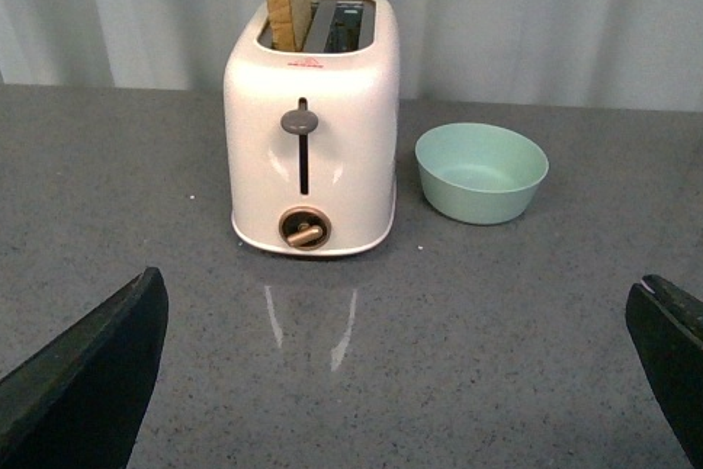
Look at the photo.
- distance camera the toaster
- 0.376 m
- Which way is the toaster from the fingertips, left or right, and how far?
- Left 0.028 m
